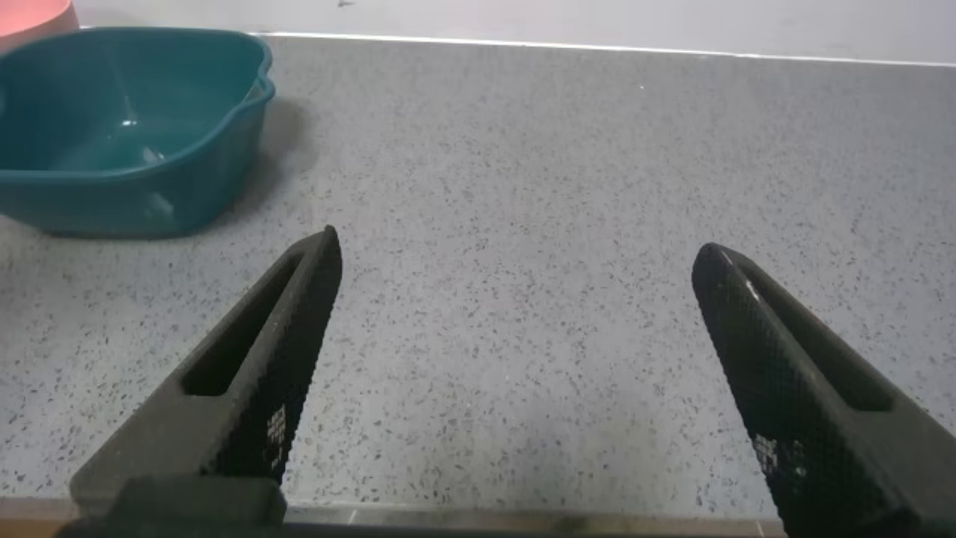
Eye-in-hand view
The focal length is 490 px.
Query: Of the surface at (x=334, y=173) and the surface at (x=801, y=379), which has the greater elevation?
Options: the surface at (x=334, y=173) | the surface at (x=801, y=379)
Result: the surface at (x=801, y=379)
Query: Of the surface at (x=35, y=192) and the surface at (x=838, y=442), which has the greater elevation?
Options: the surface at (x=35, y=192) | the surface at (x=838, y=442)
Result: the surface at (x=838, y=442)
